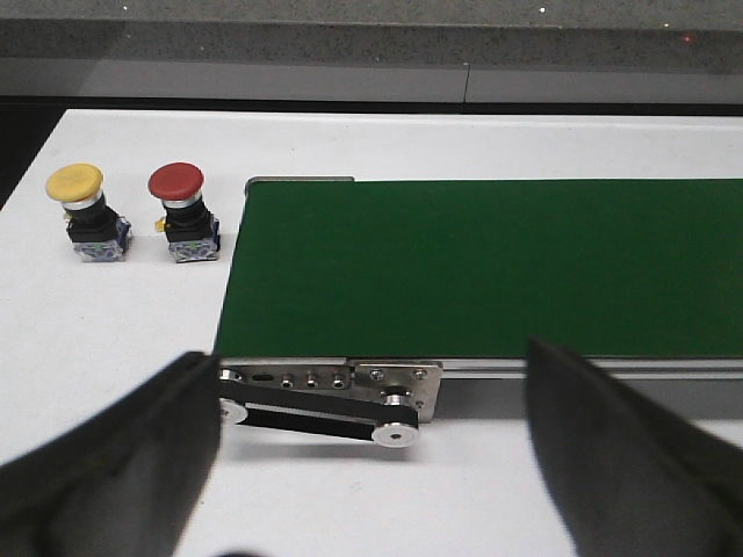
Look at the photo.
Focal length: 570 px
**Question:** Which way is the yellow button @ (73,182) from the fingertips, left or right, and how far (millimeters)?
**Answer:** I'd say 207 mm left.

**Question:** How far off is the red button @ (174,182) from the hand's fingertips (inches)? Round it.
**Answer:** The gap is 13 in.

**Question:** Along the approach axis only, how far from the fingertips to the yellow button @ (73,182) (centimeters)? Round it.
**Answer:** I'd say 31 cm.

